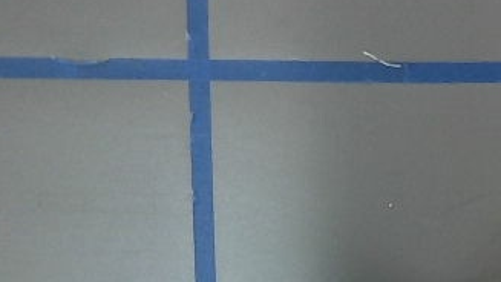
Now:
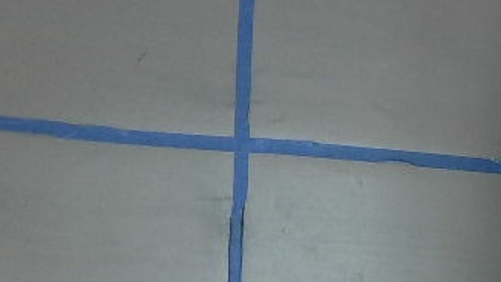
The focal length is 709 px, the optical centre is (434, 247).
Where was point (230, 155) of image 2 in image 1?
out of view
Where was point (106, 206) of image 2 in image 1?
out of view
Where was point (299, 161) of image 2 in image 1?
out of view
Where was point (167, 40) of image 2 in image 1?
out of view
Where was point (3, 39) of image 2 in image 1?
out of view
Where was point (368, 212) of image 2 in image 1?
out of view
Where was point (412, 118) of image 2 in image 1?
out of view
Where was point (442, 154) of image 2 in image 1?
out of view
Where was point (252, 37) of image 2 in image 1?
out of view
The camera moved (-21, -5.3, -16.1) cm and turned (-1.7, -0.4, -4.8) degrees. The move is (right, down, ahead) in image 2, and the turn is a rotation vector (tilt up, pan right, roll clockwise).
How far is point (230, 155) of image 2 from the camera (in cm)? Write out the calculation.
Match in image 1: out of view, so can't triangulate
Depth: about 48.9 cm
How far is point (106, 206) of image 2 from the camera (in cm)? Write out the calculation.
Match in image 1: out of view, so can't triangulate
Depth: about 49.3 cm
